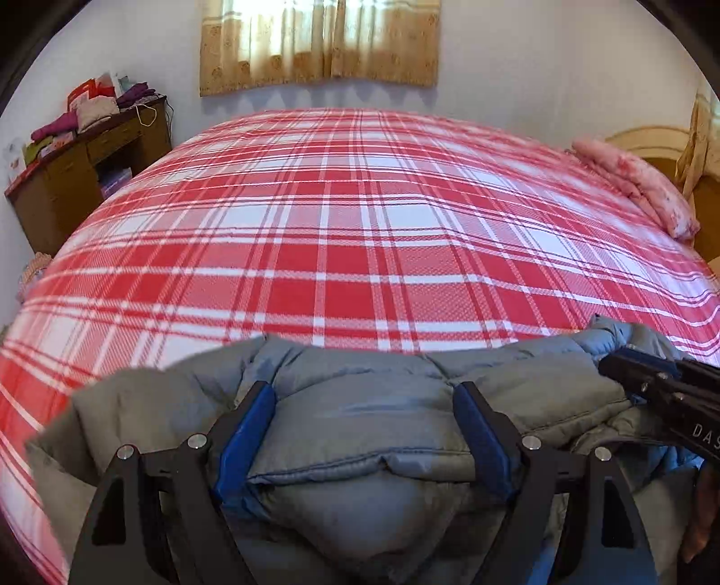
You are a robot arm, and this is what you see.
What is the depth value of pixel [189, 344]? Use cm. About 14.1 centimetres
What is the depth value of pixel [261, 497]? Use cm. About 7.9 centimetres
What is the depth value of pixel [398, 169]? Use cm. About 32.3 centimetres
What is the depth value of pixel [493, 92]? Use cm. About 119.9 centimetres
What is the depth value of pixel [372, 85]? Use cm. About 125.3 centimetres
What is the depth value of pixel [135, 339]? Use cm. About 13.8 centimetres
